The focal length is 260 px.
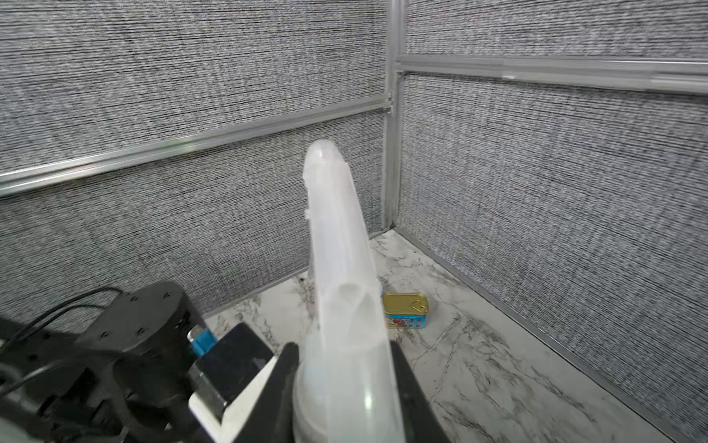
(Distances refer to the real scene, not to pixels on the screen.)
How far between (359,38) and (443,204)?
1.438 feet

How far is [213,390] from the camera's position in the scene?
0.109m

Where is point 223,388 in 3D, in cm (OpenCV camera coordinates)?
(-5.4, 6.4, 10.8)

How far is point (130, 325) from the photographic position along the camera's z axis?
0.157 m

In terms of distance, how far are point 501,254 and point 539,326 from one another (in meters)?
0.153

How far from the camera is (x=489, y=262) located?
0.655m

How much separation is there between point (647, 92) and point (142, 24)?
748mm

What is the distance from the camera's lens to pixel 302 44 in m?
0.540

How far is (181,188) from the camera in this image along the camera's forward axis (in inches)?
21.10

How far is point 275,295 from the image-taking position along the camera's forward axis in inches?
26.76

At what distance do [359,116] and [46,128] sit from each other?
1.989 feet

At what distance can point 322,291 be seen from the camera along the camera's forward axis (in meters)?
0.081

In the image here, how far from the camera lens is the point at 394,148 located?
78.3cm

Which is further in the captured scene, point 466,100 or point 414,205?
point 414,205

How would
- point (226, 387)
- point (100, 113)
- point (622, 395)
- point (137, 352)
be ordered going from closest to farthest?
point (226, 387), point (137, 352), point (100, 113), point (622, 395)

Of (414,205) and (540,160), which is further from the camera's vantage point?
(414,205)

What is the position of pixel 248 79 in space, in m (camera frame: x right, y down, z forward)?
(-0.216, -0.271, 0.516)

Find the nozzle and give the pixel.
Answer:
[337, 267]
